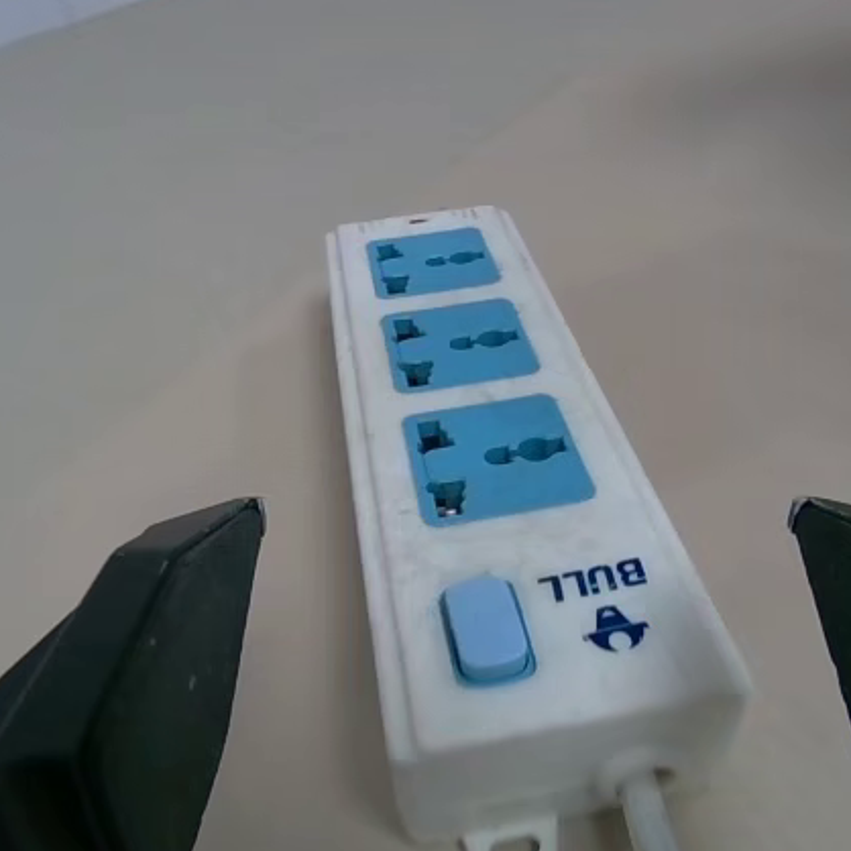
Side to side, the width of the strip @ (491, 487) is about 5 centimetres.
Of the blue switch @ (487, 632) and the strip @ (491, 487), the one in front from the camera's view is the blue switch.
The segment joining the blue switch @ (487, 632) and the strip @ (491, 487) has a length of 3 centimetres.
